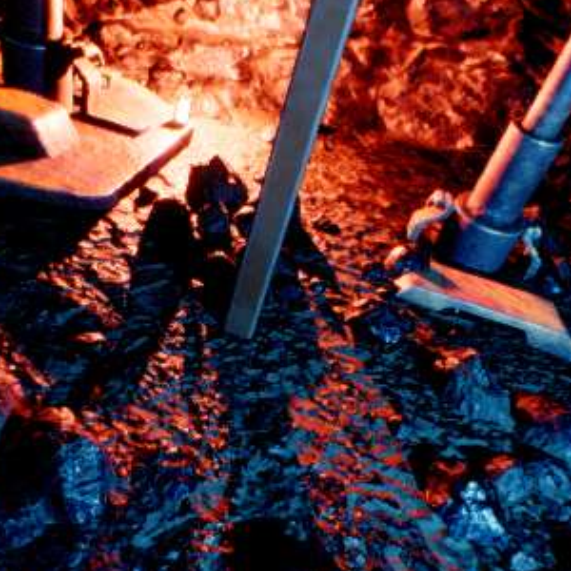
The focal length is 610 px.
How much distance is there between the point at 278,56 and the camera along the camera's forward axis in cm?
521

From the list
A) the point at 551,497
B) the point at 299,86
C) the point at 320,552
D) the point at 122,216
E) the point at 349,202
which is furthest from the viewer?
the point at 349,202

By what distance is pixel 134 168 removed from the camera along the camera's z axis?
303 centimetres

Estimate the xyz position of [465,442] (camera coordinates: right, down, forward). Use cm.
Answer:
(62, 56, 216)

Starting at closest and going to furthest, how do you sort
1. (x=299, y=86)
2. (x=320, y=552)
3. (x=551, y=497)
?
(x=320, y=552), (x=299, y=86), (x=551, y=497)

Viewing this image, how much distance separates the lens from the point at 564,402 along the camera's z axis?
257 centimetres

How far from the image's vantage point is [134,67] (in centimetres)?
505

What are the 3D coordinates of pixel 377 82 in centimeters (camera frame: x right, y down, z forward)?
(73, -163, 537)

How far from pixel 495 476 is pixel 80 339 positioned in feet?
4.67

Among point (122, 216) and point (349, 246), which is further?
point (349, 246)

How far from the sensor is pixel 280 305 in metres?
2.53

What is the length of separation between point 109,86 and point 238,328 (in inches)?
101

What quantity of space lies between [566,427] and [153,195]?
6.60 feet

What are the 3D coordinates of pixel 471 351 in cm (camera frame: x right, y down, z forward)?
(69, 26, 238)

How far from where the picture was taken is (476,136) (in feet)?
17.5

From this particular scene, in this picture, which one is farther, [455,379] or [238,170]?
[238,170]

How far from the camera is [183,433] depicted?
1802 millimetres

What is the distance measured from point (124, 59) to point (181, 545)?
4.44 meters

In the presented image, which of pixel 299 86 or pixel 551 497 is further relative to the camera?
pixel 551 497

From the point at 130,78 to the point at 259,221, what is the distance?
11.3 ft

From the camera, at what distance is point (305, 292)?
2.67 meters

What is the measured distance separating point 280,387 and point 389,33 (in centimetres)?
394

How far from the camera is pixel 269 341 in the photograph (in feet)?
7.56
